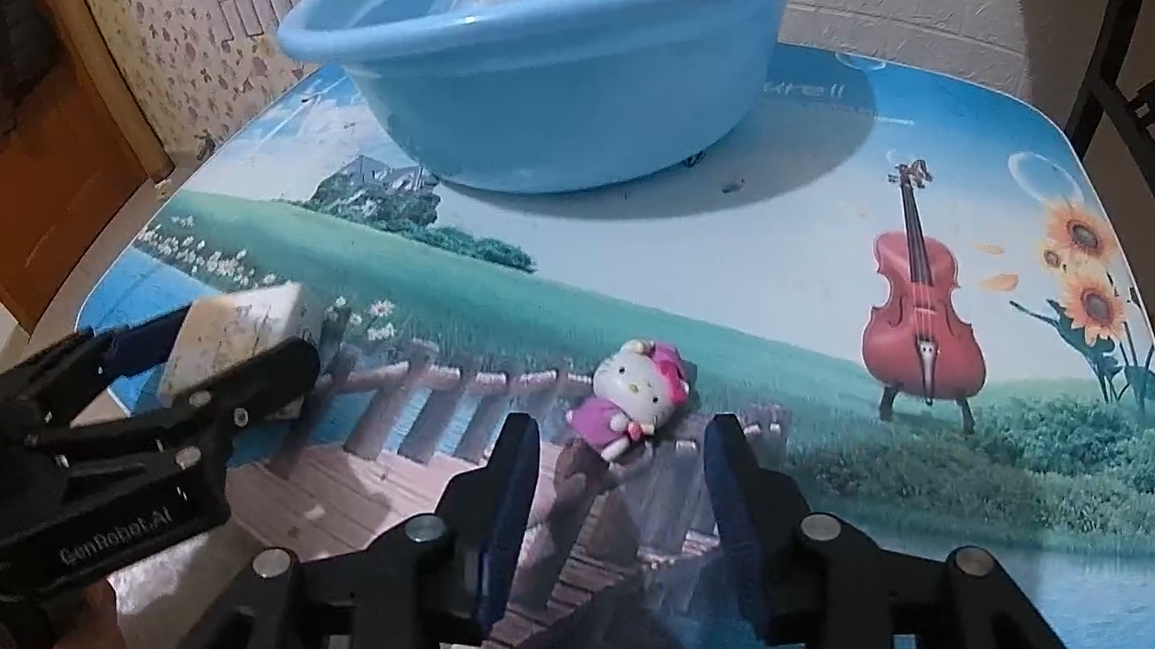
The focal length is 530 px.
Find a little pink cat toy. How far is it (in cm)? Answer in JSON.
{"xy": [641, 384], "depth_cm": 13.9}
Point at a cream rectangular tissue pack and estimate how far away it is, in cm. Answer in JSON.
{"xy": [227, 329], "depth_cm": 15.4}
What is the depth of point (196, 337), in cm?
15.3
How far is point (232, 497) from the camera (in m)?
0.136
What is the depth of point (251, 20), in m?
0.888
